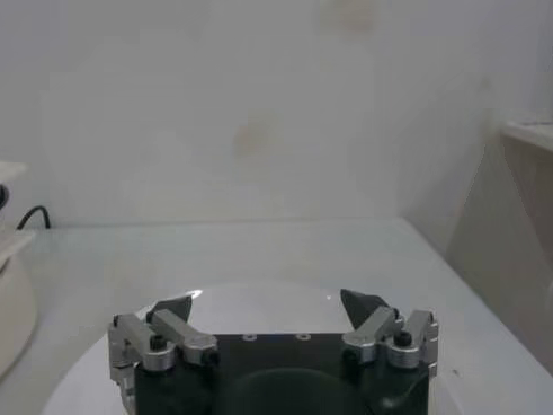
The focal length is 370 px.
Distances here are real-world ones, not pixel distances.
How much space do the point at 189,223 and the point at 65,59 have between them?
30.5 centimetres

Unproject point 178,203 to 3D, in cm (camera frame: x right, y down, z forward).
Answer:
(-16.5, -0.6, 61.1)

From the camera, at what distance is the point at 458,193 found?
64.7cm

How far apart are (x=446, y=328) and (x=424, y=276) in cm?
9.9

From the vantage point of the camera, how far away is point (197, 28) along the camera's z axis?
0.509 m

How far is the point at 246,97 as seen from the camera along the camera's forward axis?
55.3cm

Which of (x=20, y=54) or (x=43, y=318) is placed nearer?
(x=43, y=318)

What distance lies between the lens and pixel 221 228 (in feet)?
1.996

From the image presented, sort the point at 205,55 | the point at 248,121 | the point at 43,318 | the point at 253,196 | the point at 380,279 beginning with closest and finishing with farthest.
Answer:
the point at 43,318
the point at 380,279
the point at 205,55
the point at 248,121
the point at 253,196

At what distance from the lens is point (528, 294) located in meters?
0.739

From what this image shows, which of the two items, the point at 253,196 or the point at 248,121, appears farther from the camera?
the point at 253,196

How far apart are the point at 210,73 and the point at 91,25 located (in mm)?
172

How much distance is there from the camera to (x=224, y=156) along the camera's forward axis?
58.6 centimetres

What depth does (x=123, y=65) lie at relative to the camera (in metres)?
0.520

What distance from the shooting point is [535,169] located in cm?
64.0

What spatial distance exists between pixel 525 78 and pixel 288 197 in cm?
39.4

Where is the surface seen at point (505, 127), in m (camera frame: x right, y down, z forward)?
(0.353, -0.123, 0.600)

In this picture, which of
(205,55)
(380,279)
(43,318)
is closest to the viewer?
(43,318)

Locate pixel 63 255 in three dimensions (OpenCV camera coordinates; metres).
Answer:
(-0.320, 0.072, 0.532)

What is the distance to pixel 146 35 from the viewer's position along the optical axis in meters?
0.506

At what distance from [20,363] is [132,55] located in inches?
16.14

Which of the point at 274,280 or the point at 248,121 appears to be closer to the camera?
the point at 274,280

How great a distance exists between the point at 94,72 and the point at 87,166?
145mm
